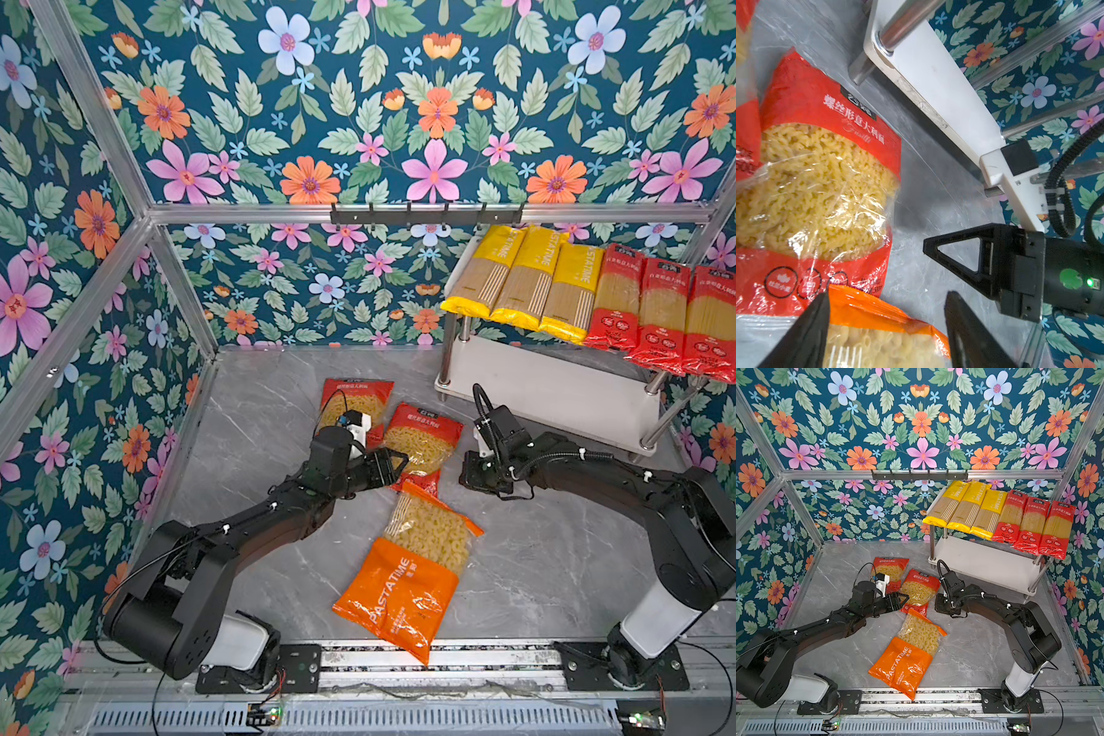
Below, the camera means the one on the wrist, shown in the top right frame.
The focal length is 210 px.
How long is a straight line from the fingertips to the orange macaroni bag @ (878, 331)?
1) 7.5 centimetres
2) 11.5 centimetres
2)
